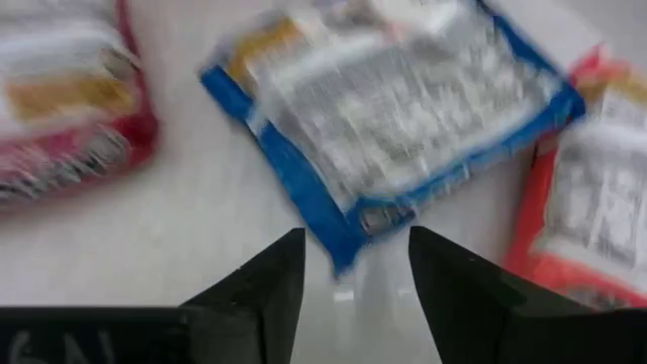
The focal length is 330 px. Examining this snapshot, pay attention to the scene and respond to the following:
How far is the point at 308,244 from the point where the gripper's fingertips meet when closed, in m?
0.026

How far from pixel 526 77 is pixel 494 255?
75mm

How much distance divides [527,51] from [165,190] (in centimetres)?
16.2

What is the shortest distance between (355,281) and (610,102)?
0.122 meters

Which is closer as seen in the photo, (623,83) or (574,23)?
(623,83)

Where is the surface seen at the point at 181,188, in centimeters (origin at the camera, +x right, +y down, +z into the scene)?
(-5.8, 0.2, 13.2)

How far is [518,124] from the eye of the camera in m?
0.126

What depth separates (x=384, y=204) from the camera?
11.3 centimetres

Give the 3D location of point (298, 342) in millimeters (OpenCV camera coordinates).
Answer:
(-9, 55, 114)

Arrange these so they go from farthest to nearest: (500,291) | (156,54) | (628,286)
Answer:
(156,54)
(628,286)
(500,291)

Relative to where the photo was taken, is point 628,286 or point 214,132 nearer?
point 628,286

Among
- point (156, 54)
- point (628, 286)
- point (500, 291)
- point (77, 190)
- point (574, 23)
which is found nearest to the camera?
point (500, 291)

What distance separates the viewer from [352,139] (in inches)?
4.68

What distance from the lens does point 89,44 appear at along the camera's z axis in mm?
122

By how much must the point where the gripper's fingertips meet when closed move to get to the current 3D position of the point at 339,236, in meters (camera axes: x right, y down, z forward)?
(-0.005, 0.001, 0.013)

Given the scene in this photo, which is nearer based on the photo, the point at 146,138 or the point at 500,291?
the point at 500,291

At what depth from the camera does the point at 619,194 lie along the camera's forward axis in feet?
0.363

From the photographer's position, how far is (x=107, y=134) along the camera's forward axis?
118 millimetres

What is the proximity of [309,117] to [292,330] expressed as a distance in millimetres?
72

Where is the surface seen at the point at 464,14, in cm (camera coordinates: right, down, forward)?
(6.1, -7.3, 14.0)

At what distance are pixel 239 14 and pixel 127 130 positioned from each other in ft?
0.296

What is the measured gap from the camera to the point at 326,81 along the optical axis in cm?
12.4

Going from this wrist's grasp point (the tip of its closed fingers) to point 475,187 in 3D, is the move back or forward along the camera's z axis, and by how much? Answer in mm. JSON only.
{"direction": "forward", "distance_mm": 34}

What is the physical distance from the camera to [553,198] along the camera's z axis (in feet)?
0.382

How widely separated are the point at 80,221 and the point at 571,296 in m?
0.175

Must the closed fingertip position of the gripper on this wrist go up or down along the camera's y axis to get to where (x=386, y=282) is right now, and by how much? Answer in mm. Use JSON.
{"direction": "down", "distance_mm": 19}

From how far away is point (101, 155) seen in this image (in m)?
0.119
